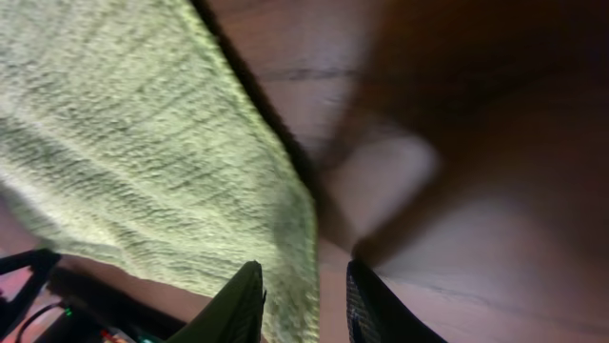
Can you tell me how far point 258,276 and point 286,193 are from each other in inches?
0.99

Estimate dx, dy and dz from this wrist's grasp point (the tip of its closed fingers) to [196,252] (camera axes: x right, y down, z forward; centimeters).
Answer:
(-4.7, 0.2, 4.3)

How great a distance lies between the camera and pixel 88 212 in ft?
0.565

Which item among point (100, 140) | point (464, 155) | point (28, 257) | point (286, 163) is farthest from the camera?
point (28, 257)

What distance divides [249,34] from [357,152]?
0.103 feet

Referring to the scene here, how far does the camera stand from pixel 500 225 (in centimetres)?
6.1

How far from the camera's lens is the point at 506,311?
7.6 cm

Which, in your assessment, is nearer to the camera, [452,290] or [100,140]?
[452,290]

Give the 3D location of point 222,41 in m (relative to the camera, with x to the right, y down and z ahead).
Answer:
(-0.016, -0.026, 0.063)

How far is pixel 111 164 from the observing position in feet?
0.386

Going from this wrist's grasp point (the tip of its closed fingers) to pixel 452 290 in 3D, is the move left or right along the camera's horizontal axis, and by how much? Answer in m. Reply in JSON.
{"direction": "right", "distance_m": 0.040}

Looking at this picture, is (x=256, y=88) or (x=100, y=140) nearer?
(x=256, y=88)

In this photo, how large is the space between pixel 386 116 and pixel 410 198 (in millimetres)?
20

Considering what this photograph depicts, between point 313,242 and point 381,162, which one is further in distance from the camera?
point 313,242

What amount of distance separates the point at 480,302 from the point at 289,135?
64 mm

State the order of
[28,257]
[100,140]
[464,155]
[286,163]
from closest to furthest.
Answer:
[464,155], [286,163], [100,140], [28,257]

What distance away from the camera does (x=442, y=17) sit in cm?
4.3

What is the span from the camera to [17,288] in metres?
0.246

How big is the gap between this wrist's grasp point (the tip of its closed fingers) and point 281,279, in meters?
0.014

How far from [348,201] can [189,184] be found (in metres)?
0.054

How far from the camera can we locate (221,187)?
0.094m

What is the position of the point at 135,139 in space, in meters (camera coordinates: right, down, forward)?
(-0.054, -0.010, 0.100)

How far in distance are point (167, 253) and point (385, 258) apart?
112 millimetres

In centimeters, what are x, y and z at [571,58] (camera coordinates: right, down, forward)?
(3.5, -1.5, 4.0)

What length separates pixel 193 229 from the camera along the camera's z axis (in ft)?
0.402

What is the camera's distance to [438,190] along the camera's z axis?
6.2 cm

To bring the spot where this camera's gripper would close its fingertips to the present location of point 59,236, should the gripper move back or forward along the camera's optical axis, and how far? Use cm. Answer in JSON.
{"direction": "forward", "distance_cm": 15.2}
